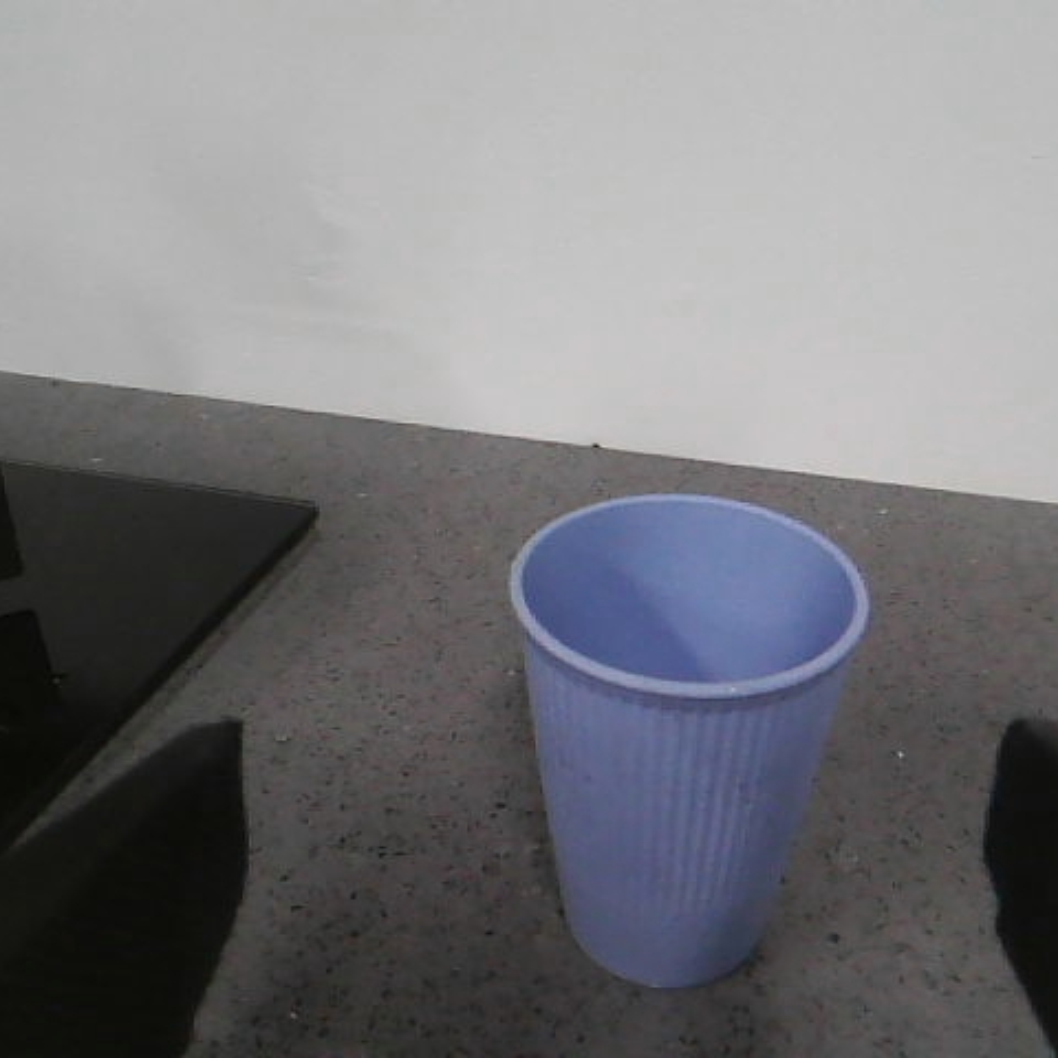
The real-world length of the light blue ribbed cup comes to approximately 5in.
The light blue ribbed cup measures 3in across.
